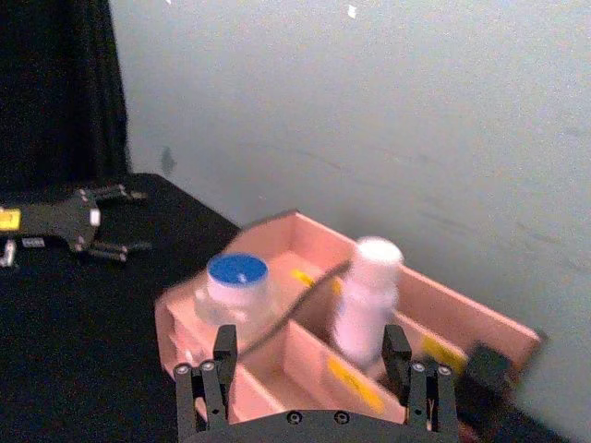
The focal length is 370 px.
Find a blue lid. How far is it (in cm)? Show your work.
Location: (236, 269)
Endpoints: (208, 269), (267, 269)
Apparent span = 267 - 208 = 59 px
Real span ≈ 5.1 cm
Depth = focal length · real span / apparent span = 370 · 5.1 / 59 = 32.0 cm
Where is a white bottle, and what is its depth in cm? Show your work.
Location: (367, 304)
Endpoints: (342, 296), (395, 308)
Apparent span = √((395 - 342)² + (308 - 296)²) = 54 px
Real span ≈ 4.0 cm
Depth = focal length · real span / apparent span = 370 · 4.0 / 54 = 27.4 cm
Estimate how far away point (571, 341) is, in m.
0.340
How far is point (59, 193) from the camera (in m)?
0.751
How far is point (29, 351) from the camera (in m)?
0.386
